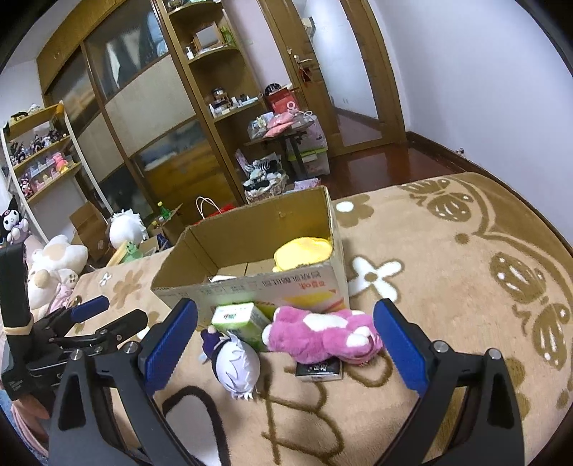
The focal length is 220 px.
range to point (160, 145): 51 in
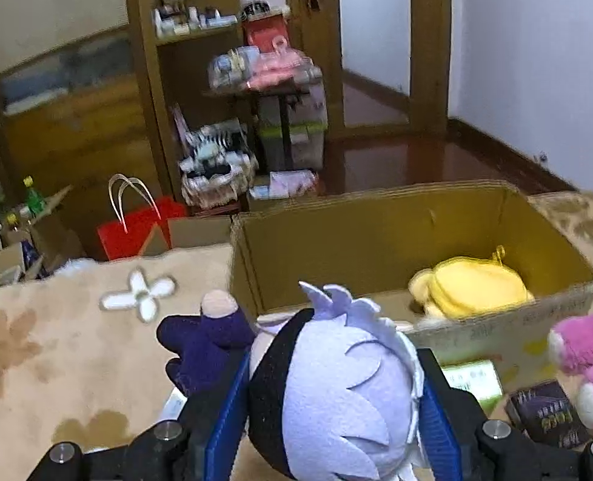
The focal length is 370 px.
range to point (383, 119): 81 in
